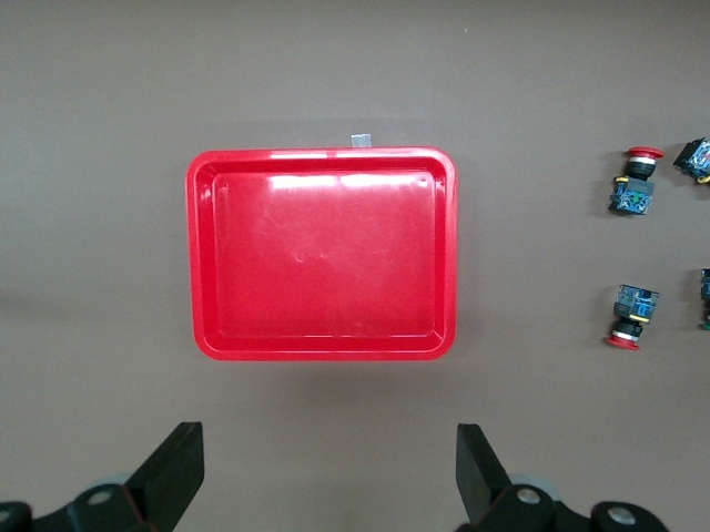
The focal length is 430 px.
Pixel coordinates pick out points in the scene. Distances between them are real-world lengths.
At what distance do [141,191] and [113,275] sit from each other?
120 mm

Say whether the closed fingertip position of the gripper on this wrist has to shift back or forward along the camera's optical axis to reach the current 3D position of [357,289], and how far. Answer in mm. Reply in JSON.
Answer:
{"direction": "forward", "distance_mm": 398}

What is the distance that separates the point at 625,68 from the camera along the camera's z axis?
52.7cm

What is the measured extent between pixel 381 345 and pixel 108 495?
0.46m

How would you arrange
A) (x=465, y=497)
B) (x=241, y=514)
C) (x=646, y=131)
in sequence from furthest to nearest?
1. (x=241, y=514)
2. (x=646, y=131)
3. (x=465, y=497)

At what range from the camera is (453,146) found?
21.36 inches

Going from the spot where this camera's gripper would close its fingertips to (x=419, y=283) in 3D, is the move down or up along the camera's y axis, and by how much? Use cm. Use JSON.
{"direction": "up", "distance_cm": 4.6}

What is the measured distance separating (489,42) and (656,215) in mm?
305

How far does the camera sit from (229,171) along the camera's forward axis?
1.791 ft

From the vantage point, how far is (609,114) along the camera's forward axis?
0.53m

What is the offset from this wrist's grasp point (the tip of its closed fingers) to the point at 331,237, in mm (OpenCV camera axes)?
(-25, -105, 392)

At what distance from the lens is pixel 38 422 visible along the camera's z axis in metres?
0.60

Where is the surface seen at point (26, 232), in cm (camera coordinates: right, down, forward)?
(-44.5, -5.2, 57.0)

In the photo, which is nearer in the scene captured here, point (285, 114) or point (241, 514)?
point (285, 114)

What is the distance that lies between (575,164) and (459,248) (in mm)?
179

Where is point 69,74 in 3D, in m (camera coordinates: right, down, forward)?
(-0.371, -0.252, 0.547)

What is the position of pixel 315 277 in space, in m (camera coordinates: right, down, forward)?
(-0.056, 0.009, 0.563)

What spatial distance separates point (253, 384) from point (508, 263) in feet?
1.23

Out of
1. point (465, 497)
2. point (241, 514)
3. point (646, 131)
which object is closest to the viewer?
point (465, 497)

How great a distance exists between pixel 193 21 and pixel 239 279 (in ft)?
1.08

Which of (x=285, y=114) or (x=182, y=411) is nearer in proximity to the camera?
(x=285, y=114)

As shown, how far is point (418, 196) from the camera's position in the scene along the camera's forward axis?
1.798 ft

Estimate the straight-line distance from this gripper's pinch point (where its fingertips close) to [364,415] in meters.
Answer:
0.44

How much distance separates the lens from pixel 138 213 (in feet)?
1.85

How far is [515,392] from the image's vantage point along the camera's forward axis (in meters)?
0.57

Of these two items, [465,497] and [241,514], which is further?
[241,514]

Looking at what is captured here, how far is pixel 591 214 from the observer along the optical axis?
1.794 ft
